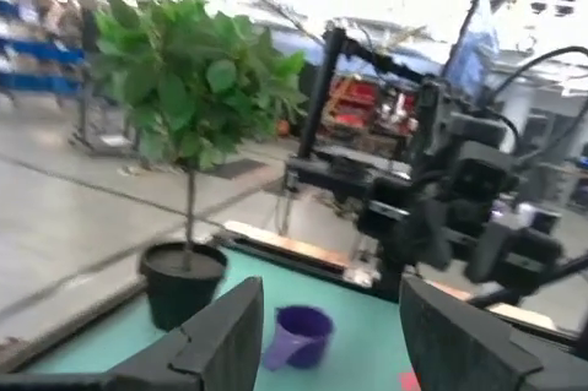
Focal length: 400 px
What's the sideways correction so the jaws line up with the black plant pot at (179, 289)?
(a) 162 millimeters left
(b) 162 millimeters right
-> (a)
How far past the fingertips, in the pointing direction, is the black plant pot?
(a) 592 millimeters
(b) 354 millimeters
(c) 990 millimeters
(d) 1656 millimeters
-> (b)
